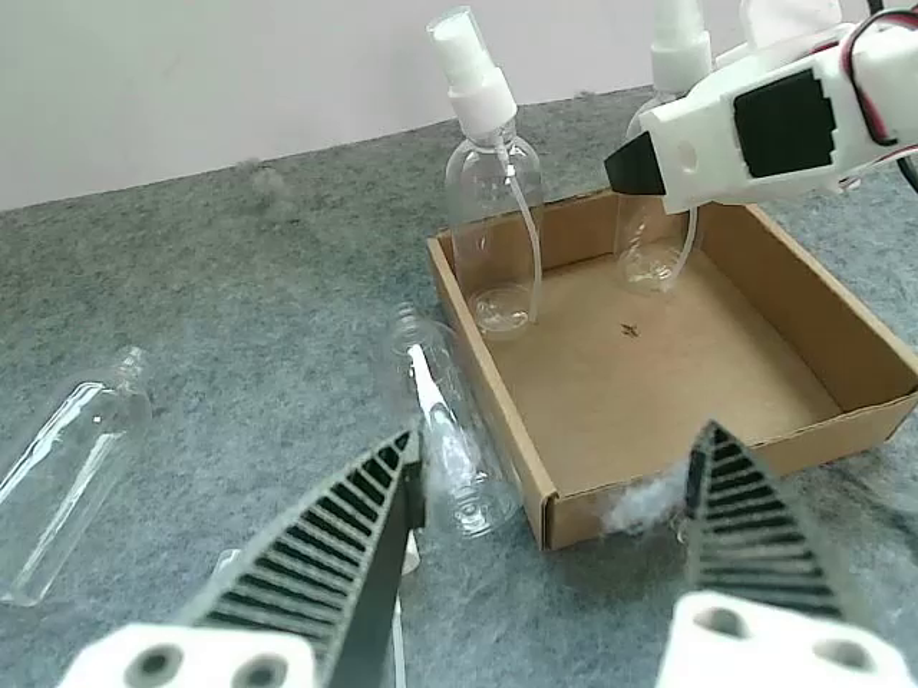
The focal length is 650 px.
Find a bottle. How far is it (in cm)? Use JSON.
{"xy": [492, 171], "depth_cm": 26.3}
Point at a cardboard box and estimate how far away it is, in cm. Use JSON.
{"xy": [760, 344], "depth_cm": 30.4}
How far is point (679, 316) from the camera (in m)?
0.320
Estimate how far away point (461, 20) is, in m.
0.231
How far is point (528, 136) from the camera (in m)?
0.438
